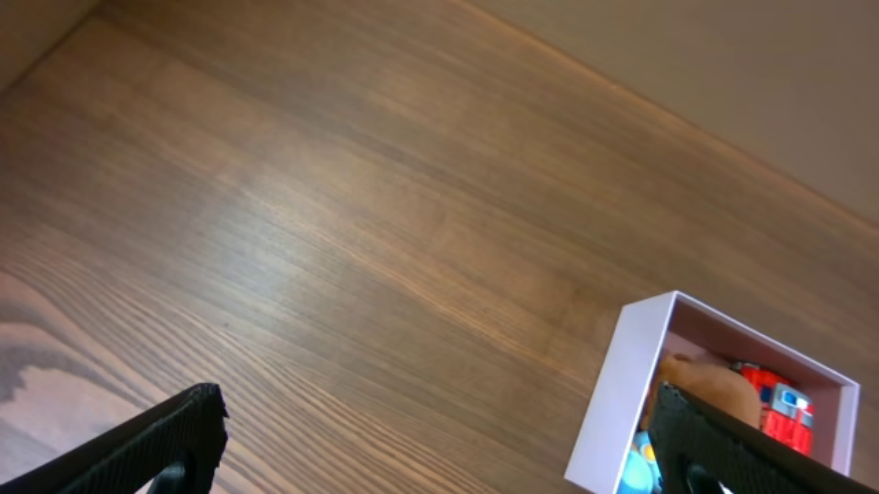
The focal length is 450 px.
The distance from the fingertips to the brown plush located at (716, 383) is 409 millimetres.
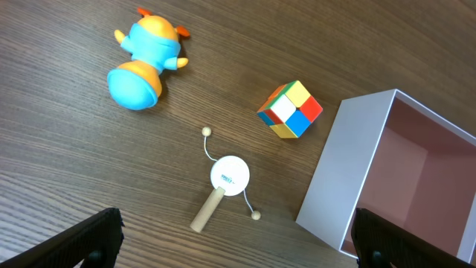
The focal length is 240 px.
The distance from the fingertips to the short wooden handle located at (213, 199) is 204 millimetres.
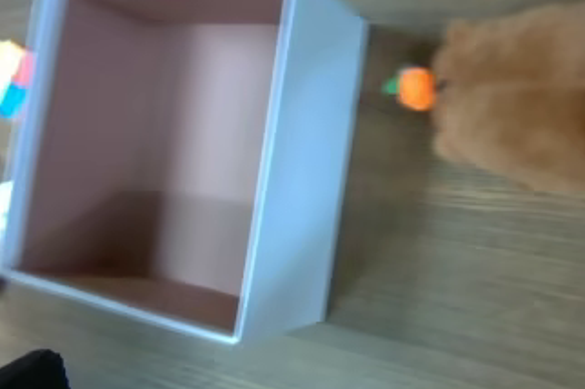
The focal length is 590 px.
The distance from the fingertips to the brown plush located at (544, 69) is 183 millimetres.
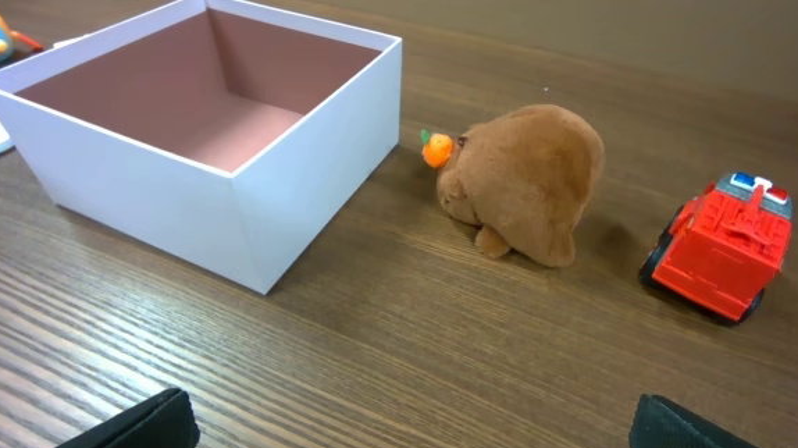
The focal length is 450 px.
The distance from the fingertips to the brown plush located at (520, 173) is 201 millimetres.
